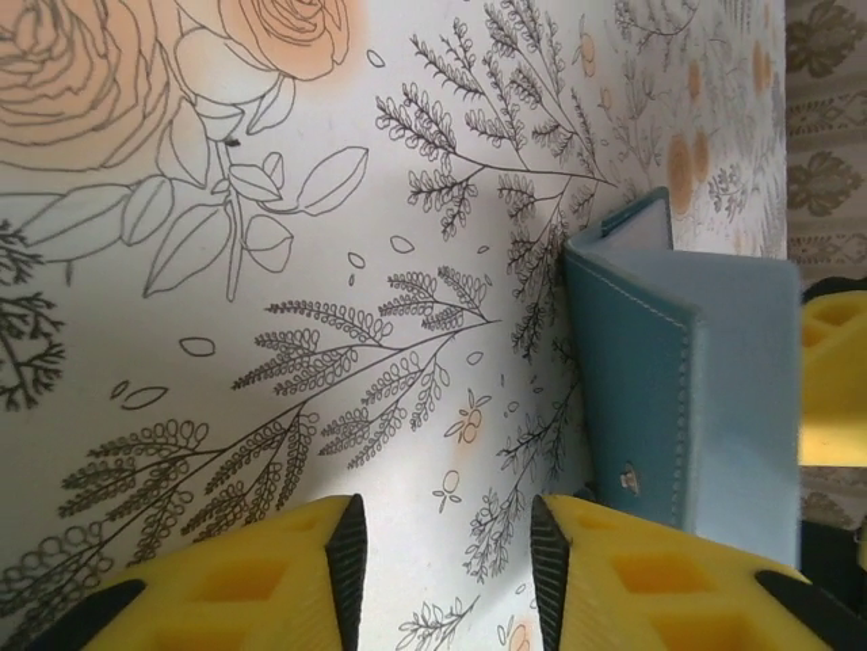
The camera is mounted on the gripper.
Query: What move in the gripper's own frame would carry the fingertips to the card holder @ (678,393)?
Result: right by 0.049m; up by 0.010m; forward by 0.026m
